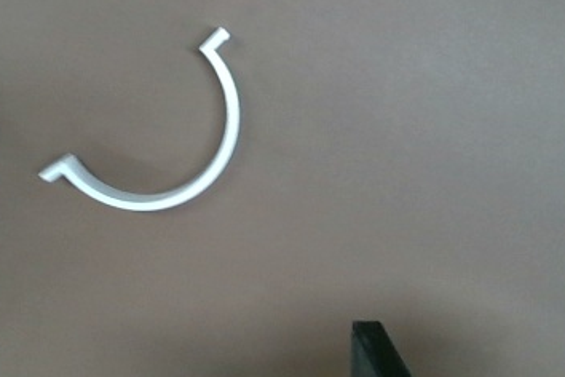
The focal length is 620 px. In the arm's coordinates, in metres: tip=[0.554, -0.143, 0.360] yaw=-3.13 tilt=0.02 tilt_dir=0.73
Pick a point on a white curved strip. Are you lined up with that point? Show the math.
White curved strip: at (209, 171)
Spot straight below the gripper: (205, 132)
Gap right in the picture ≈ 0.004 m
Gap up in the picture ≈ -0.031 m
Picture right, in the arm's axes = (cos(yaw), sin(yaw)) = (cos(-3.13), sin(-3.13)) = (-1.000, -0.012)
Picture up, in the arm's axes = (-sin(yaw), cos(yaw)) = (0.012, -1.000)
Move = gap right · picture right + gap up · picture up = 0.004 · (-1.000, -0.012) + (-0.031) · (0.012, -1.000) = (-0.004, 0.031) m
New position = tip + move = (0.554, -0.143) + (-0.004, 0.031) = (0.550, -0.112) m
Distance to move = √((-0.004)² + 0.031²) = 0.031 m
Lined up (within 0.02 m)? 0.031 ≥ 0.02, so no
